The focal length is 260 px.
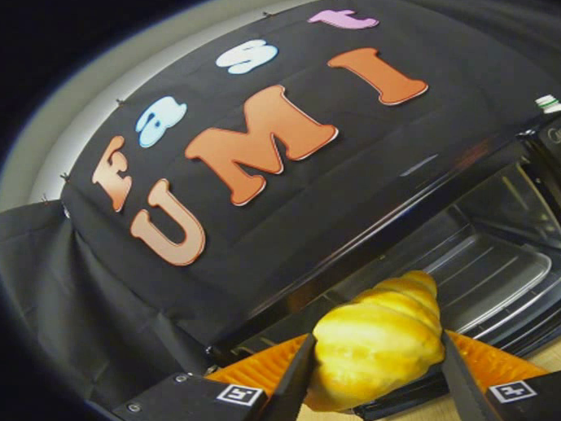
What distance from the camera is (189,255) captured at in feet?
2.212

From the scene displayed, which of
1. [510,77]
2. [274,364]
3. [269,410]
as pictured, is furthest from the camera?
[510,77]

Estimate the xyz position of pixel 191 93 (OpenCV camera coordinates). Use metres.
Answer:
(-0.296, -0.383, 0.656)

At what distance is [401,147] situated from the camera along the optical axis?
0.527 metres

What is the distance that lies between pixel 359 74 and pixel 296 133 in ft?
0.754

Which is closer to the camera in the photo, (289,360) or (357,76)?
(289,360)

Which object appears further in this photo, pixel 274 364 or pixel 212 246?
pixel 212 246

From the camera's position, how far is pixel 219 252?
25.55 inches

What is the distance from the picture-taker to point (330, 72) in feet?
1.847

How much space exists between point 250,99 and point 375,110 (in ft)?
1.022

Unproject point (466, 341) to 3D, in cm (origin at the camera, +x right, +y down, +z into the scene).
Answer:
(9.2, 8.0, 9.5)

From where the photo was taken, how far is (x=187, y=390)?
73mm

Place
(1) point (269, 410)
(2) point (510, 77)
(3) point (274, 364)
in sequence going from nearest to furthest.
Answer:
(1) point (269, 410), (3) point (274, 364), (2) point (510, 77)

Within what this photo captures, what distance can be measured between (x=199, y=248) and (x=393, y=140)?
56.1cm

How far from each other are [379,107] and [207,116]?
0.439m

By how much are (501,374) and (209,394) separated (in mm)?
119

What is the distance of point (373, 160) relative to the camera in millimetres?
545

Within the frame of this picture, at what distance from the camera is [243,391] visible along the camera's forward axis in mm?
75

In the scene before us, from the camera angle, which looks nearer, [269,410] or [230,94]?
[269,410]

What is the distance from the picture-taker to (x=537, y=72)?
38.6 centimetres

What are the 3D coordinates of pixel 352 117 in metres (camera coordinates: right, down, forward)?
(0.146, -0.248, 0.554)

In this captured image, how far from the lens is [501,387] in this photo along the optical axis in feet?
0.140

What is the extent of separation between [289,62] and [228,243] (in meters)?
0.546
